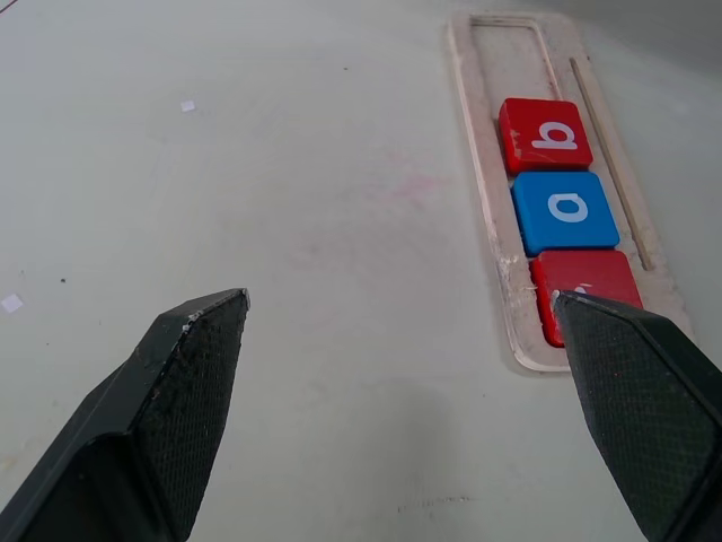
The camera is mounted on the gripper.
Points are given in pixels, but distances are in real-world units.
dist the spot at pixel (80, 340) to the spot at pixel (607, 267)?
about 16.3 centimeters

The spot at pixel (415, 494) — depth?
about 11.7 centimeters

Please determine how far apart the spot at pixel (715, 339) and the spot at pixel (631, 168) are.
about 6.6 centimeters

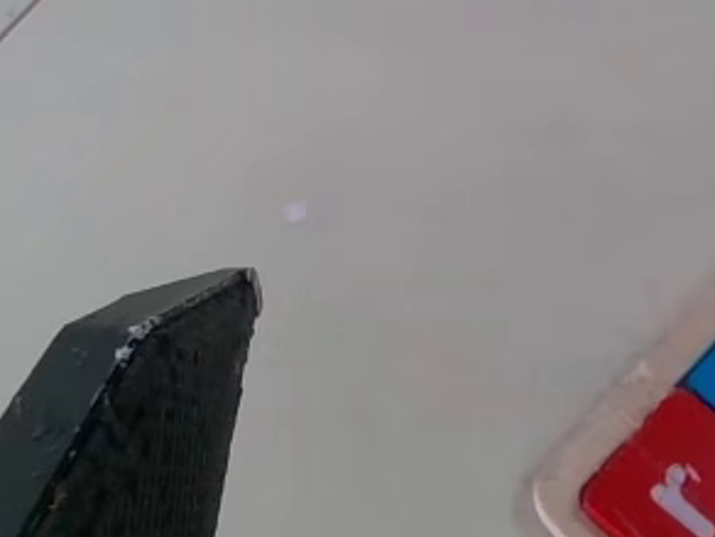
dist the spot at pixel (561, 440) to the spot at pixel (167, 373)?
about 11.5 centimeters

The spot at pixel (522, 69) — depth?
about 22.5 centimeters

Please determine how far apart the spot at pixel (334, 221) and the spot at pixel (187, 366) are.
about 12.7 centimeters

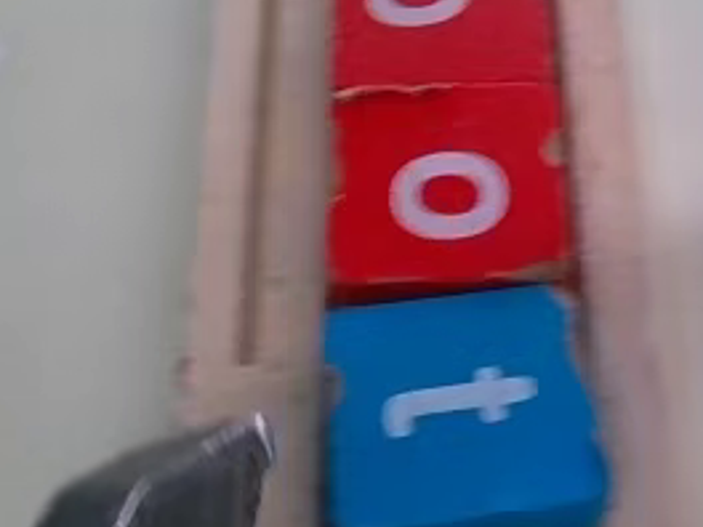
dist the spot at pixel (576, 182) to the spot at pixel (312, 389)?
about 4.6 centimeters

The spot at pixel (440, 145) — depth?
about 13.9 centimeters

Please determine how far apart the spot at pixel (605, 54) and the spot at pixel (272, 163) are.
about 5.1 centimeters

